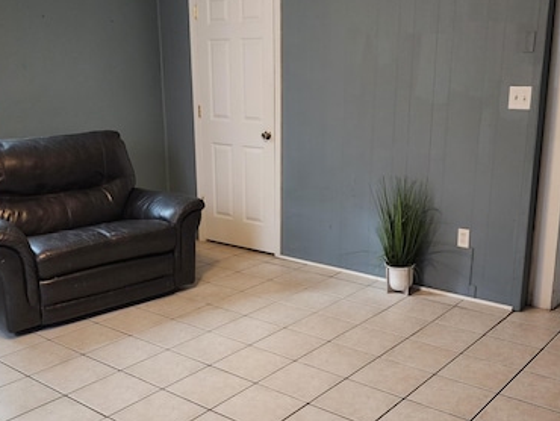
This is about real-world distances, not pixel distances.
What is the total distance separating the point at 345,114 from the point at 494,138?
1009 mm

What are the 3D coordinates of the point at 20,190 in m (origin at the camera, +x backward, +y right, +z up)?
(-3.83, -1.59, 0.12)

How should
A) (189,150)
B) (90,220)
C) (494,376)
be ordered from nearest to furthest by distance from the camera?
(494,376) → (90,220) → (189,150)

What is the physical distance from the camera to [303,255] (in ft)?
15.3

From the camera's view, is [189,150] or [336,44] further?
[189,150]

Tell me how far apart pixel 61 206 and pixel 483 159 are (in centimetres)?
258

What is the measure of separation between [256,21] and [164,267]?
6.25 ft

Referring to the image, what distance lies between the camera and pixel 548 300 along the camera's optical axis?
3.69 meters

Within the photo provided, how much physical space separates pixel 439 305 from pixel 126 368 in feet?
6.25

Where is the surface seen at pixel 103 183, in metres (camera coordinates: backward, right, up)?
(-4.26, -1.20, 0.18)

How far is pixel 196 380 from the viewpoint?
2.85m

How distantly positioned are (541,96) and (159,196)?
2.36m

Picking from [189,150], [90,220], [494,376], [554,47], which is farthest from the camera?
[189,150]

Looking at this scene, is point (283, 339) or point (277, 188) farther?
point (277, 188)

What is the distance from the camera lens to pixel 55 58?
14.5 ft

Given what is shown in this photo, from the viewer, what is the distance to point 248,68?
466 cm

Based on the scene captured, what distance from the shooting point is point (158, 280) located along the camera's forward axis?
152 inches

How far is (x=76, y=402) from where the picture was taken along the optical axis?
8.73 feet

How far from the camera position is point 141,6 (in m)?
4.96

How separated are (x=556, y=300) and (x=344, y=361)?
150 cm

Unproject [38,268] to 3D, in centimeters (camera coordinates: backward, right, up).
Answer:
(-330, -128, -31)

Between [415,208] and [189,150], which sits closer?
[415,208]

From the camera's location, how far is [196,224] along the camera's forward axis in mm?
4019
